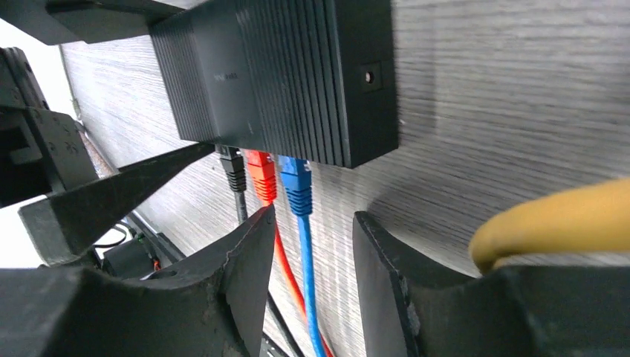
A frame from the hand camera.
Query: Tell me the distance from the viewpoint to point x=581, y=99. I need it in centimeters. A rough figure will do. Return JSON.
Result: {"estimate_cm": 8}
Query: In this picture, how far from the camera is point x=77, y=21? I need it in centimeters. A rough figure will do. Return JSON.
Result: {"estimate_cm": 15}
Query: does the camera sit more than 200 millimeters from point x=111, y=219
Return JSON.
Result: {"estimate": false}
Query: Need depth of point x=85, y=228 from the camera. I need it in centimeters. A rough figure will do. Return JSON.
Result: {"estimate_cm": 12}
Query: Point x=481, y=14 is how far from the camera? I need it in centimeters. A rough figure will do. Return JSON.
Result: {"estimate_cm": 9}
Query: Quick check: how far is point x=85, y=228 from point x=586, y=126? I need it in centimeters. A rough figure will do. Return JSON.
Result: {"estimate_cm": 16}
